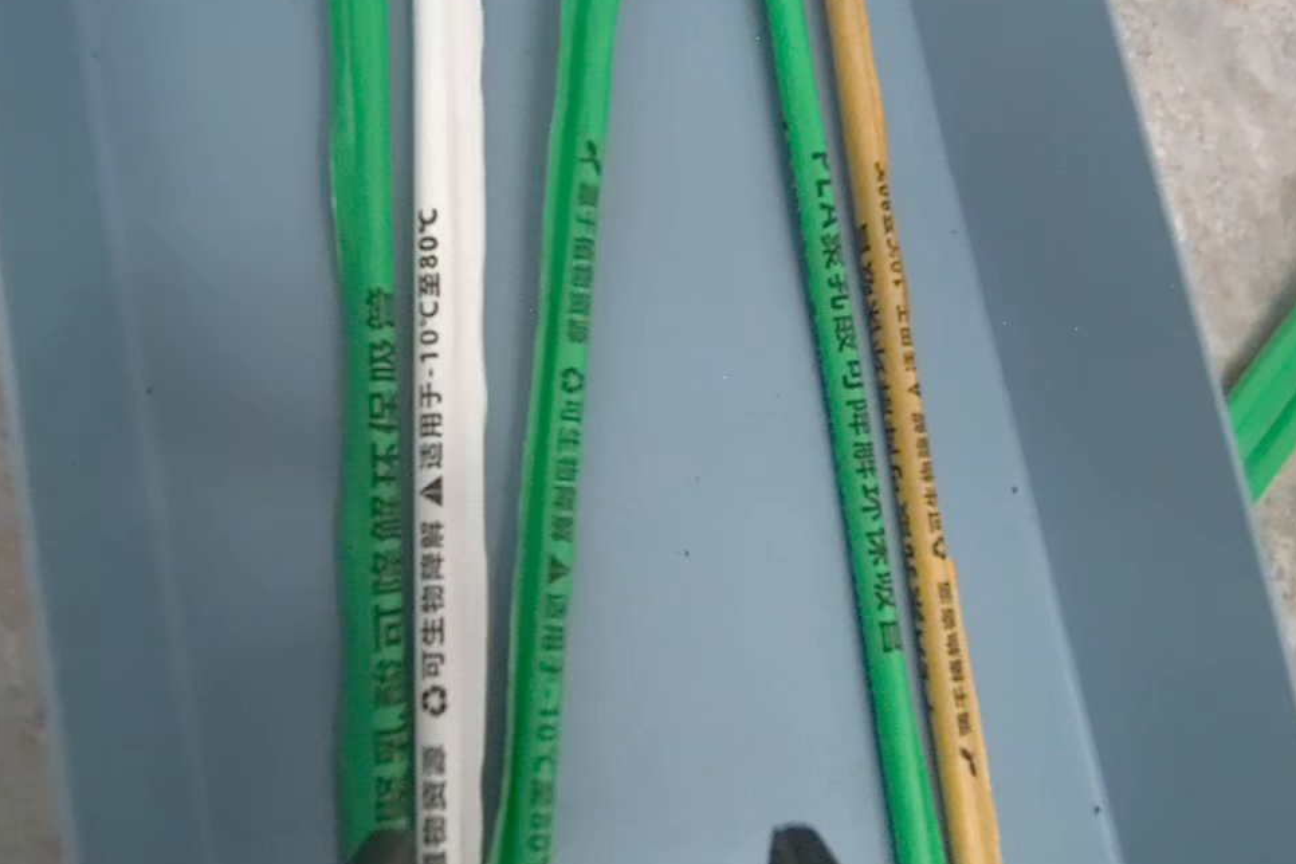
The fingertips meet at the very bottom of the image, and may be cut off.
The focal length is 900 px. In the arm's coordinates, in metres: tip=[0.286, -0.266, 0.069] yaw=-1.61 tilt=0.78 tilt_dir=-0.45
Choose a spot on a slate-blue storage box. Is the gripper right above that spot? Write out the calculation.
Slate-blue storage box: at (193, 227)
Where the gripper would land: (495, 774)
Error right in the image ≈ -0.049 m
Error up in the image ≈ 0.075 m
Image right, in the arm's axes = (cos(yaw), sin(yaw)) = (cos(-1.61), sin(-1.61)) = (-0.039, -0.999)
Image up, in the arm's axes = (-sin(yaw), cos(yaw)) = (0.999, -0.039)
Move = error right · image right + error up · image up = -0.049 · (-0.039, -0.999) + 0.075 · (0.999, -0.039) = (0.077, 0.046) m
Target = tip + move = (0.286, -0.266) + (0.077, 0.046) = (0.363, -0.220) m
Distance to move = √(0.077² + 0.046²) = 0.090 m
Lined up (within 0.02 m)? 0.090 ≥ 0.02, so no
